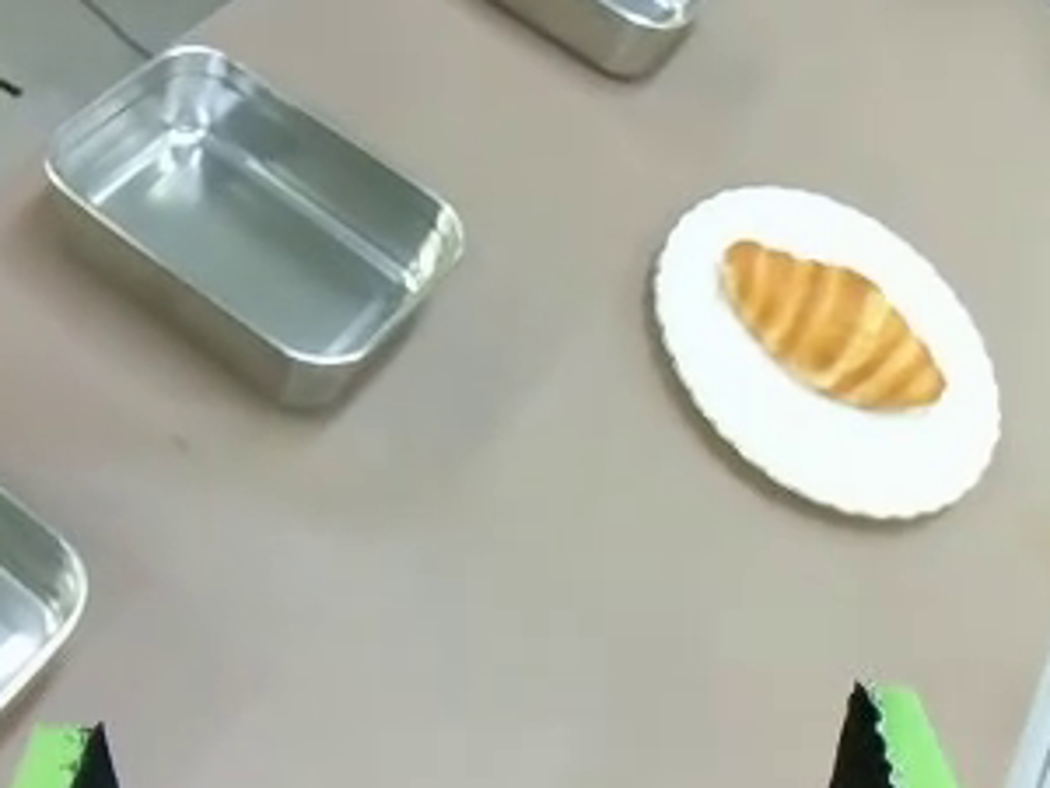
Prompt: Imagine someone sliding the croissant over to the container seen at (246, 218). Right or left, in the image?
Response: Left.

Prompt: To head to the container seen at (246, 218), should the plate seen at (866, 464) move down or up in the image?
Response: Up.

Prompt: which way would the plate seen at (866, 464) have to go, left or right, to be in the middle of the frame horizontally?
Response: Left.

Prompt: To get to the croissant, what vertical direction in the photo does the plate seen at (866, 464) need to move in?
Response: Up.

